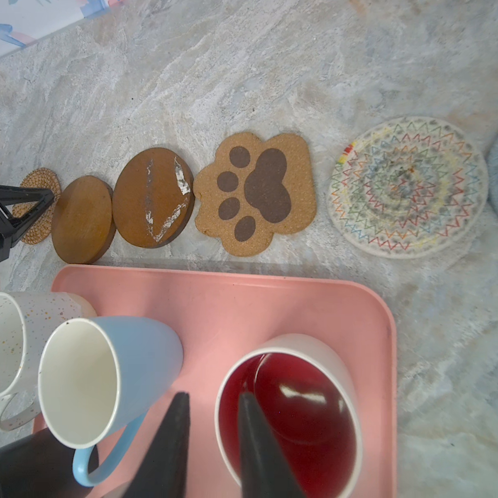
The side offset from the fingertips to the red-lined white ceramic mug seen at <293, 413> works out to 6.1 centimetres to the right.
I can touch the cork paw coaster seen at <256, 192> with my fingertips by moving 3.7 centimetres to the right, 1.1 centimetres up and 20.9 centimetres forward.
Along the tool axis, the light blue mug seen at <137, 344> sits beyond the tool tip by 10.1 centimetres.
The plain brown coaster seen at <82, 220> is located 33.4 centimetres from the end effector's fingertips.
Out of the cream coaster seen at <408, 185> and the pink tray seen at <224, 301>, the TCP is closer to the pink tray.
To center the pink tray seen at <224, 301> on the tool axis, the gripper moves 0.5 centimetres to the right and 7.7 centimetres down.
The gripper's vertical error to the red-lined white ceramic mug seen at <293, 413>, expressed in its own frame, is 12.6 centimetres down.
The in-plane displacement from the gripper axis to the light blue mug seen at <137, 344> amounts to 6.3 centimetres to the left and 7.1 centimetres down.
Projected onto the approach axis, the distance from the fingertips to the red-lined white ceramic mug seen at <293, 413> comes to 8.6 centimetres.
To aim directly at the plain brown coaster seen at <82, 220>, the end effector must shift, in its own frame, down.
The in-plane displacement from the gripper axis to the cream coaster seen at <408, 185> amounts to 15.0 centimetres to the right and 3.1 centimetres up.
